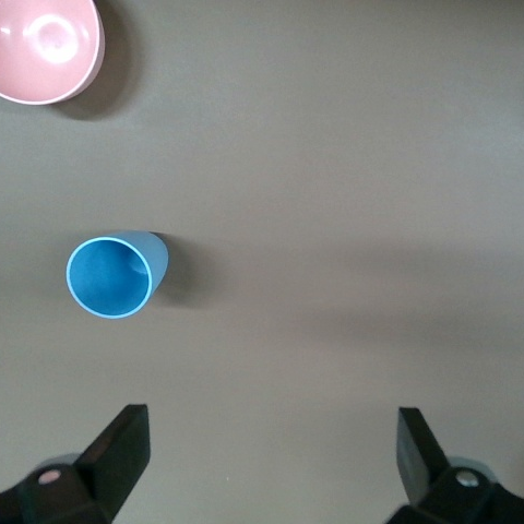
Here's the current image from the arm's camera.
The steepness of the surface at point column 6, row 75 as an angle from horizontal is 54°.
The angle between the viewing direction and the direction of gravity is 14°.
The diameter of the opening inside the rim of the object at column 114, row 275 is 72 millimetres.
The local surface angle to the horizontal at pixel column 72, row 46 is 9°.
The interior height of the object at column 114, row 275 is 103 millimetres.
